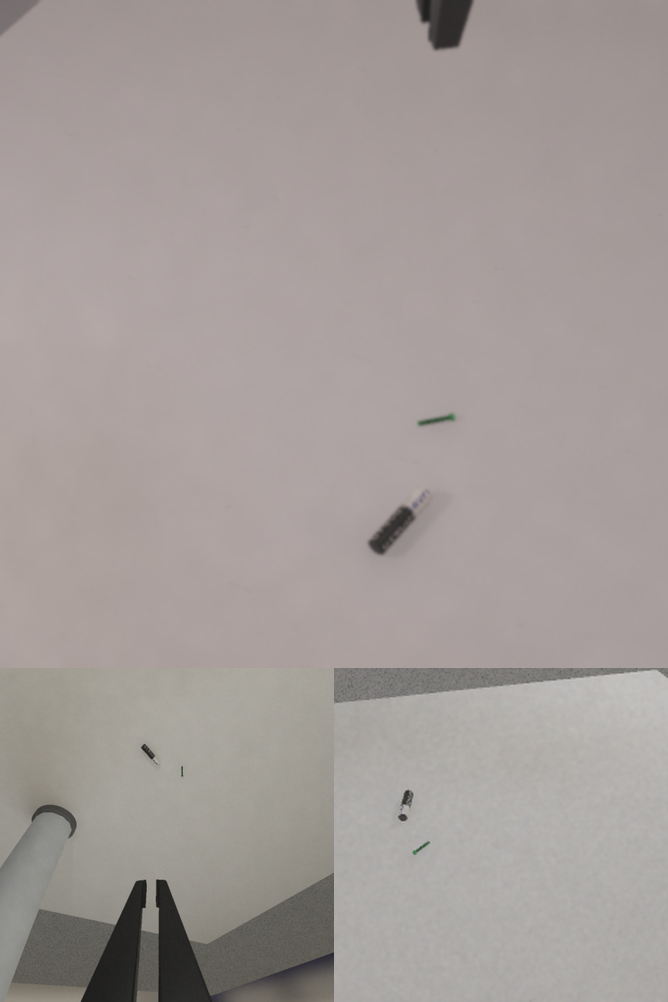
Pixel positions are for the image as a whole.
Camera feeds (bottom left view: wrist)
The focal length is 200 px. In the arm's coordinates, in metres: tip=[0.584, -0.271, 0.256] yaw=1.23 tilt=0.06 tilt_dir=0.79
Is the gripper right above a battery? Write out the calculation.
Battery: pixel (150, 754)
Going straight down, the gripper lands at: (147, 750)
Offset right in the image ≈ 0.005 m
Offset up in the image ≈ -0.008 m
Image right, in the arm's axes = (cos(yaw), sin(yaw)) = (cos(1.23), sin(1.23)) = (0.334, 0.942)
Image up, in the arm's axes = (-sin(yaw), cos(yaw)) = (-0.942, 0.334)
Move = offset right * image right + offset up * image up = 0.005 * (0.334, 0.942) + (-0.008) * (-0.942, 0.334) = (0.009, 0.002) m
New position = tip + move = (0.584, -0.271) + (0.009, 0.002) = (0.593, -0.269) m
Distance to move = sqrt(0.009^2 + 0.002^2) = 0.009 m
Lined up (within 0.02 m)? 0.009 < 0.02, so yes
